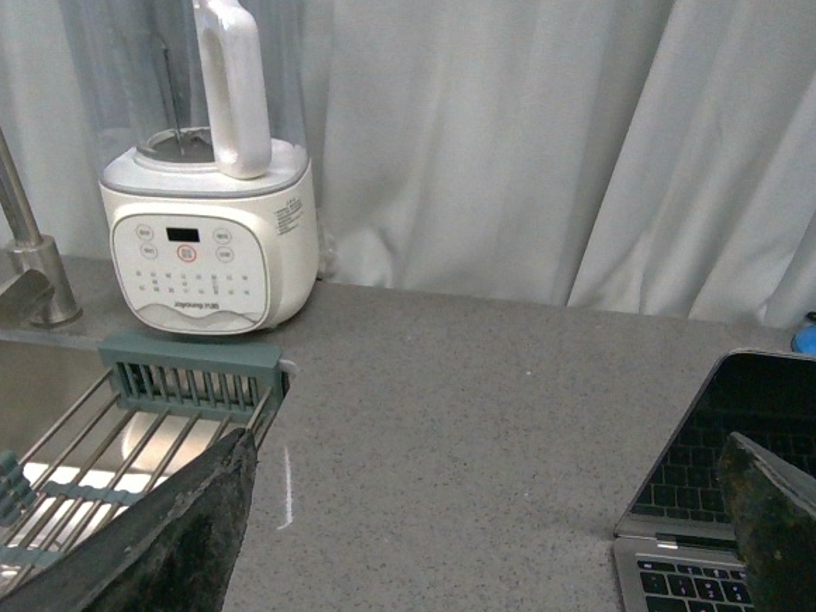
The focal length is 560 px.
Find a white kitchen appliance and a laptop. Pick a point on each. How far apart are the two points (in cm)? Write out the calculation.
White kitchen appliance: pixel (210, 204), depth ≈ 52.6 cm
Laptop: pixel (806, 408), depth ≈ 30.5 cm
Difference in the image plane ≈ 44.6 cm
Depth difference = 52.6 - 30.5 = 22.1 cm
Total distance = √(difference in the image plane² + depth difference²) = √(44.6² + 22.1²) = 49.8 cm
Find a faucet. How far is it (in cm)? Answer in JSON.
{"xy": [38, 296], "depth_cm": 58.4}
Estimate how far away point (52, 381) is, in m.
0.614
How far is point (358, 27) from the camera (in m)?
0.603
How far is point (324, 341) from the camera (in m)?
0.635
